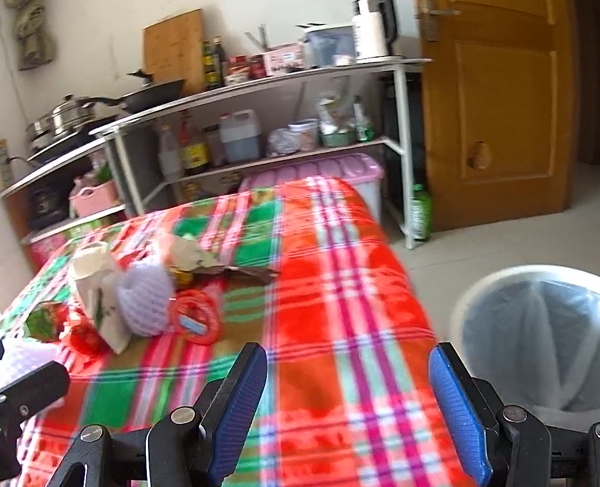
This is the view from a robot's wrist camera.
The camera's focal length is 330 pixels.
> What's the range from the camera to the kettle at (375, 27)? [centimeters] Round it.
Roughly 87 centimeters from the viewpoint.
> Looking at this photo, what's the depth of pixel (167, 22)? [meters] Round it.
I'd say 1.17 meters.
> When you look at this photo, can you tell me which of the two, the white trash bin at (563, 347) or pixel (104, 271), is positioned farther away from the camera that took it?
The more distant is the white trash bin at (563, 347).
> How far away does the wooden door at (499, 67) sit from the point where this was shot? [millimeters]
Roughly 1003 millimeters.
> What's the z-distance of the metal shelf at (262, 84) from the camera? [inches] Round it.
Roughly 39 inches from the viewpoint.
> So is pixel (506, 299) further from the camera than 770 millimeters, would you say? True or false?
False
